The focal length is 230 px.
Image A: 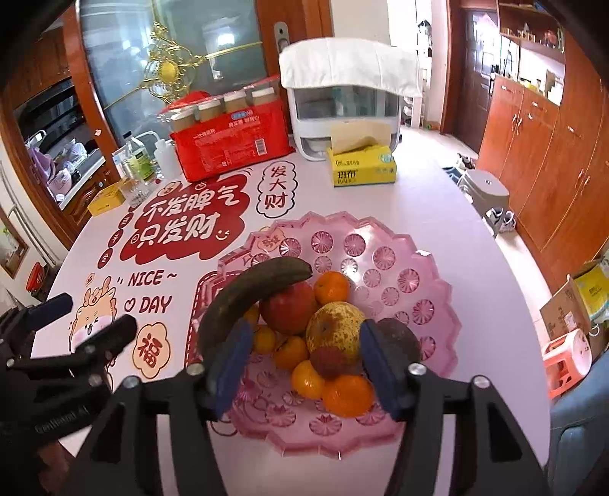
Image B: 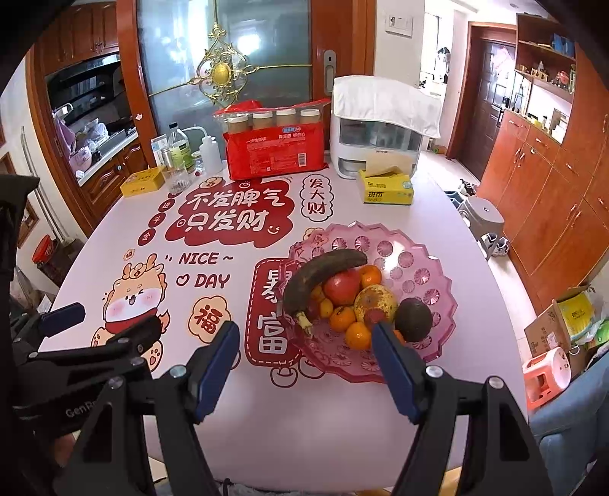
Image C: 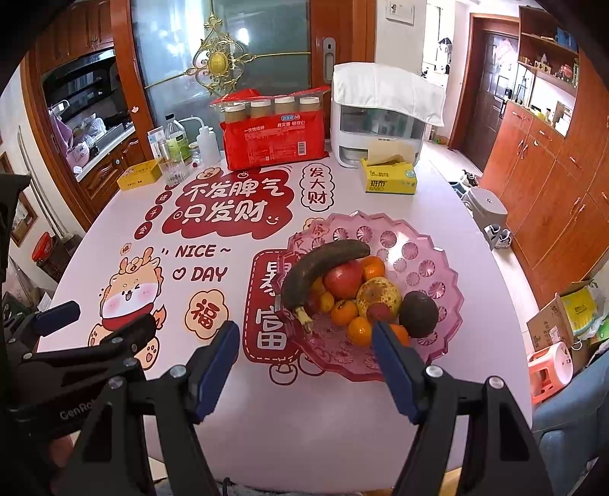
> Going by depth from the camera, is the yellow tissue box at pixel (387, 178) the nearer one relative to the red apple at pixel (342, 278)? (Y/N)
N
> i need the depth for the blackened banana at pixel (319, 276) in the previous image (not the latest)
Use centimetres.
Somewhere near 31.7 cm.
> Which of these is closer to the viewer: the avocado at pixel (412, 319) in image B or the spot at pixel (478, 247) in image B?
The avocado at pixel (412, 319) in image B.
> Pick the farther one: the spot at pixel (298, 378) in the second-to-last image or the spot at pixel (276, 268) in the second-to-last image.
The spot at pixel (276, 268) in the second-to-last image sits farther back.
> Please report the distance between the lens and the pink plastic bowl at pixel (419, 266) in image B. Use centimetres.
It's 37.1 cm away.
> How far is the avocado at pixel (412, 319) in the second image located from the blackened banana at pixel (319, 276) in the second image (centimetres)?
That's roughly 14.0 cm.
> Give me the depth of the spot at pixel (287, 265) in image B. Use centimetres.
Roughly 35.5 cm from the viewpoint.
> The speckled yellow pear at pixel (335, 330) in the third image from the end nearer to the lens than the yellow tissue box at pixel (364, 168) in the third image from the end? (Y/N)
Y
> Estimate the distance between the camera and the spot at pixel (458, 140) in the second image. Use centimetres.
The camera is 234.0 cm from the spot at pixel (458, 140) in the second image.
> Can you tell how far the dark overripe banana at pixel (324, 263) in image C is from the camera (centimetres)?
Depth: 30.1 cm.
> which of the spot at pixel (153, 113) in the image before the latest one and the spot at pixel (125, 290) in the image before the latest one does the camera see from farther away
I think the spot at pixel (153, 113) in the image before the latest one.
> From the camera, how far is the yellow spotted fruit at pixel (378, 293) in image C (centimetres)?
30.4 cm or so.
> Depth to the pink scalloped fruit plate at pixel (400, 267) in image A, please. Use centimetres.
Its depth is about 26.7 cm.
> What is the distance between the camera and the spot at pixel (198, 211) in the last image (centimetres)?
I'd estimate 51.7 cm.
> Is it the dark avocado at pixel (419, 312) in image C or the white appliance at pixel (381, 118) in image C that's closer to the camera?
The dark avocado.
